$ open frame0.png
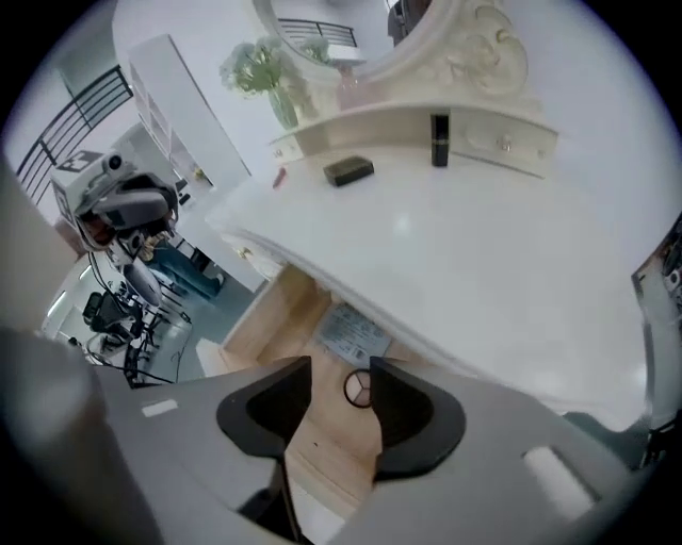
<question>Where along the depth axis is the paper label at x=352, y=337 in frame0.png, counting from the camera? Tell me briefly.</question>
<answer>22.1 centimeters from the camera.</answer>
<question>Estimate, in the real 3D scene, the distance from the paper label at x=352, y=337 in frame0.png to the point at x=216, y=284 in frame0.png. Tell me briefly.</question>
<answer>approx 183.9 centimeters</answer>
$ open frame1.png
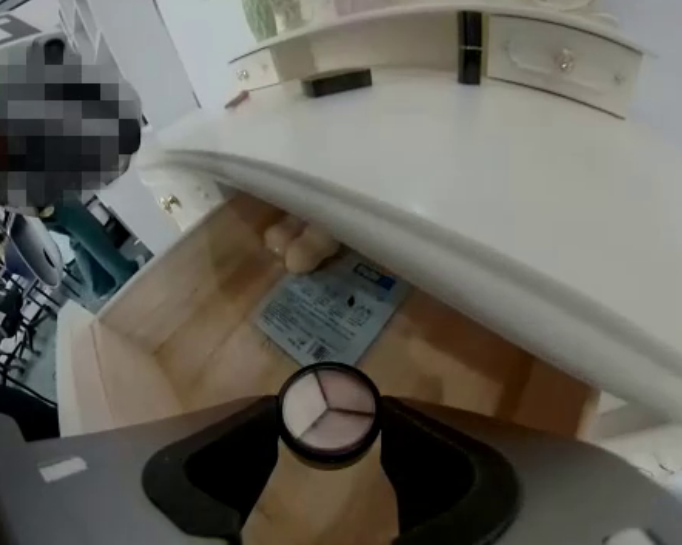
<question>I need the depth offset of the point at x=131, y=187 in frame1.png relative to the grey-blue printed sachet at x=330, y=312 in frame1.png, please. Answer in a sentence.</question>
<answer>The point at x=131, y=187 in frame1.png is farther by 58.4 centimeters.</answer>
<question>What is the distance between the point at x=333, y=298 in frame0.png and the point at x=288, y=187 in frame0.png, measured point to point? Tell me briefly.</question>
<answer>23.2 centimeters or so.</answer>
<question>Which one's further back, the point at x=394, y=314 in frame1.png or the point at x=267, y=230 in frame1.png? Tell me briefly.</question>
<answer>The point at x=267, y=230 in frame1.png.</answer>
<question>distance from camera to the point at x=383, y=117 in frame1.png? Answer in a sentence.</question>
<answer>It's roughly 12.7 centimeters from the lens.</answer>
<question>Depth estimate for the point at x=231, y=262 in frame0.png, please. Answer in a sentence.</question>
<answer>It's 105.2 centimeters away.</answer>
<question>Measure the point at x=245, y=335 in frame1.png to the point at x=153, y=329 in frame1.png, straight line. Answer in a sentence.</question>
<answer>It comes to 10.4 centimeters.</answer>
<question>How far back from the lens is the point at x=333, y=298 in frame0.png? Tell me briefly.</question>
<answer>Around 26.2 centimeters.</answer>
